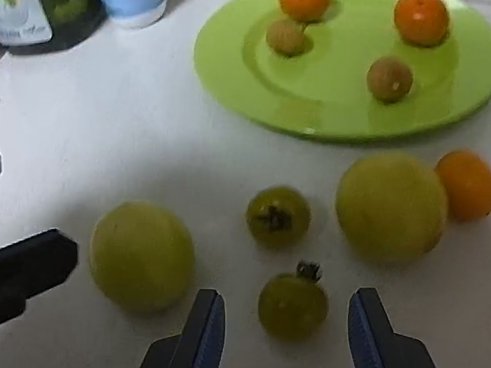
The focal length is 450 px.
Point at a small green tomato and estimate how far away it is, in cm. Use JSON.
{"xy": [292, 305], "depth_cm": 17.2}
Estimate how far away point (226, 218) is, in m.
0.23
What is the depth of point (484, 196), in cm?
20.1
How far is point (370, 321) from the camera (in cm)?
10.3
